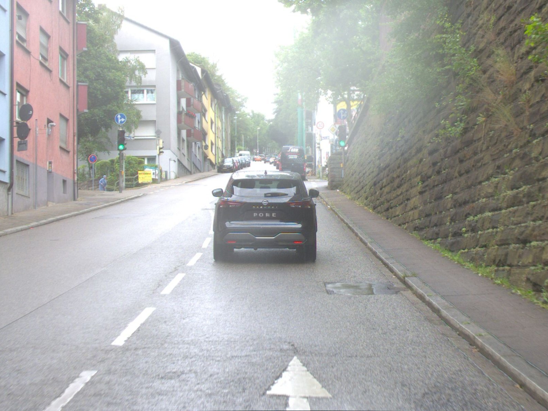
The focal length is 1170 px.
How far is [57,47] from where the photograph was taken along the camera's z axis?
46.0 meters

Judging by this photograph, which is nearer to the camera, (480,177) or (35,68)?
(480,177)

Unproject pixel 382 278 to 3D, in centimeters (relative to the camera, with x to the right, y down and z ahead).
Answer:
(165, 111, 1788)

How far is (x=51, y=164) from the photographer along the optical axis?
44104 mm

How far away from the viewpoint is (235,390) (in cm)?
861

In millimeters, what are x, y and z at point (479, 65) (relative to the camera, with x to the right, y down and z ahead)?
(3681, -2493, 20940)

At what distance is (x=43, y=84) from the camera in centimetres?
4273

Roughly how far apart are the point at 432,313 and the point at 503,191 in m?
4.01

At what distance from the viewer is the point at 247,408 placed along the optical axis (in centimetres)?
799

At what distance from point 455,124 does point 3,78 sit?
20.5 m

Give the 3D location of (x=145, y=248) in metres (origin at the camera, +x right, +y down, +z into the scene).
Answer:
(-2.55, 0.85, 23.34)

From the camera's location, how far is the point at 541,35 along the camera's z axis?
47.3 ft

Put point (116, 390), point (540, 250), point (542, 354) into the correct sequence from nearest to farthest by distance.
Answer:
point (116, 390) < point (542, 354) < point (540, 250)

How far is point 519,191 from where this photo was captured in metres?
16.1

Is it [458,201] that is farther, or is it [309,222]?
[458,201]

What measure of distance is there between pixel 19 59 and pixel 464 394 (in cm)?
3193

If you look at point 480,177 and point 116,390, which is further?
point 480,177

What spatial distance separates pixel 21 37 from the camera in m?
38.6

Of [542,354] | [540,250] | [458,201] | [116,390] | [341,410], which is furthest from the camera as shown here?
[458,201]

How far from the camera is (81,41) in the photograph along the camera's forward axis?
50720 mm

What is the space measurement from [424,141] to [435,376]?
19.9 m

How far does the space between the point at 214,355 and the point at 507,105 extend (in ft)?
30.3

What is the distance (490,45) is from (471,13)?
12.7ft
